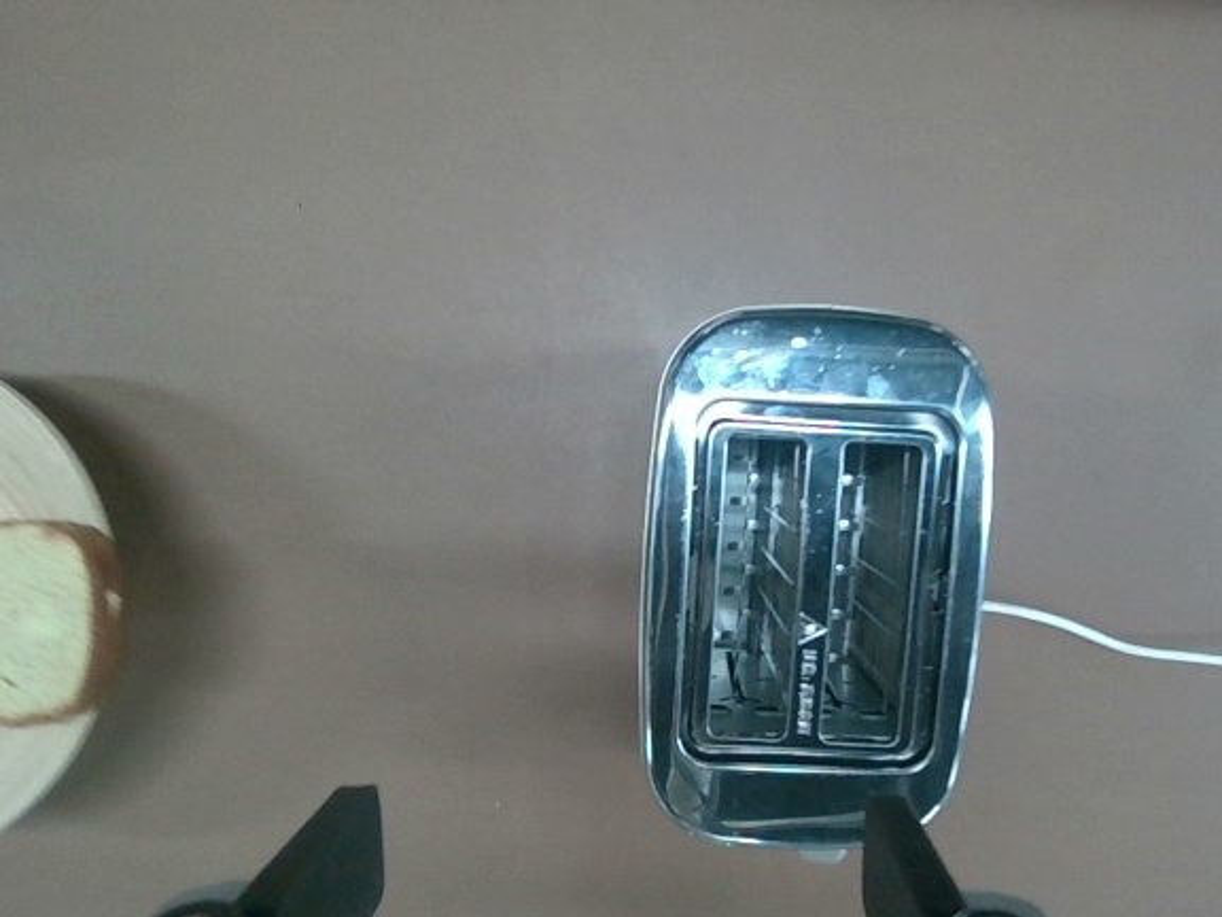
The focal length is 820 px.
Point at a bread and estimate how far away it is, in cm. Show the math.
Location: (58, 567)
Edges: (61, 523), (61, 718)
Size in pixels = 718 - 523 = 195 px
True size ~ 13.0 cm
Depth = focal length * true size / size in pixels = 820 * 13.0 / 195 = 54.7 cm
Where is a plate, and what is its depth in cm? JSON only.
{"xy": [45, 482], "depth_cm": 52.8}
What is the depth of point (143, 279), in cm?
53.0
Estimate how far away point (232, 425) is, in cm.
53.9
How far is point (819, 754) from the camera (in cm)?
38.5
